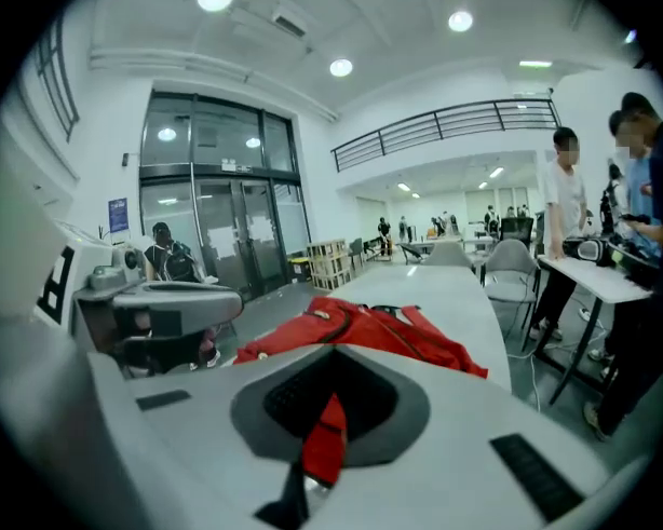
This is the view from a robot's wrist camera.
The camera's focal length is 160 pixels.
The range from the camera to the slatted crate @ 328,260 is 2.78 m.
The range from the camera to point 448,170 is 3.15 m.
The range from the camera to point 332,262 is 2.83 m.
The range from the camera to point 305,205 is 3.92 m.
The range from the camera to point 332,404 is 0.20 m.
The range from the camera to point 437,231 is 4.22 m.
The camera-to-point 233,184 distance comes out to 2.67 m.
